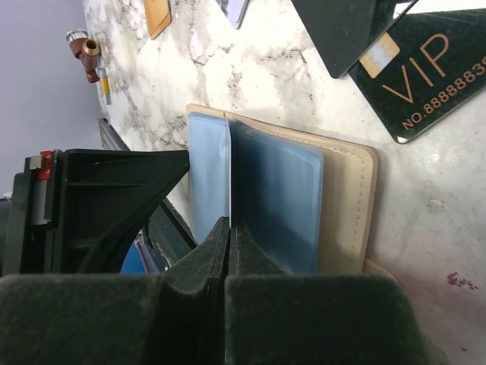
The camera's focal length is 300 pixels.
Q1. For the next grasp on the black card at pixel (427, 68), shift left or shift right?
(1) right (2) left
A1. 1

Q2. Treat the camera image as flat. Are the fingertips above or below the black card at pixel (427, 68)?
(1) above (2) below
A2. 2

